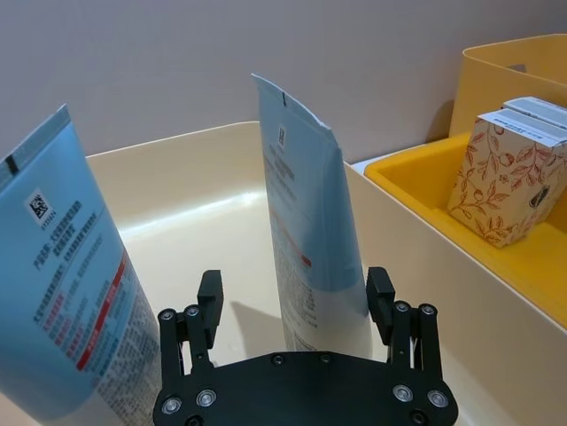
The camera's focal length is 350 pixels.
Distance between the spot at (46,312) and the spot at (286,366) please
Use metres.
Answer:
Roughly 0.069 metres in a straight line.
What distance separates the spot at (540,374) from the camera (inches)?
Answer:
About 6.7 inches.
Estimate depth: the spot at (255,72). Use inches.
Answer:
The camera is 12.6 inches from the spot at (255,72).
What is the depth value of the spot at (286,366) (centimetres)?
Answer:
10.7 centimetres, roughly.
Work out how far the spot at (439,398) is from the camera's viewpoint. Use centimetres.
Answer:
It's 9.6 centimetres away.
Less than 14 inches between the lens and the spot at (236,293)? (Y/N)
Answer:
Y.
